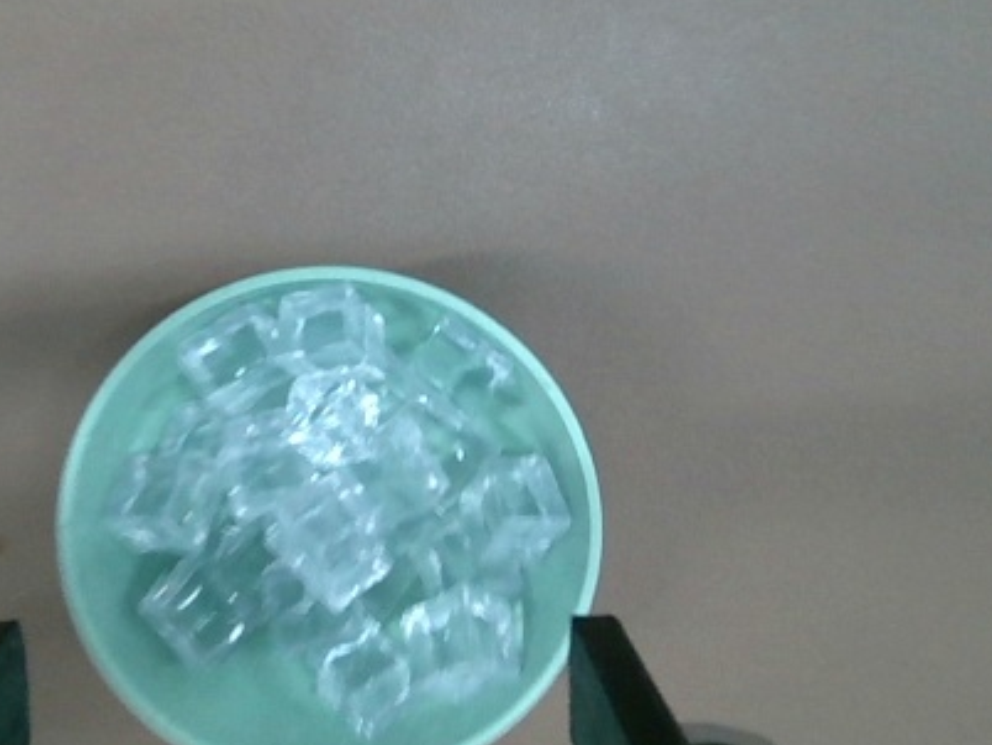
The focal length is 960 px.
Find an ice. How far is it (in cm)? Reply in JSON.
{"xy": [462, 640], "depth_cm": 25.3}
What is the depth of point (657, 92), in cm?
27.7
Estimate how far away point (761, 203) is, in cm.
28.0
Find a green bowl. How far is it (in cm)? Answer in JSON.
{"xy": [248, 719], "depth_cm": 25.6}
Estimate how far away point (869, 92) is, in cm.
27.7
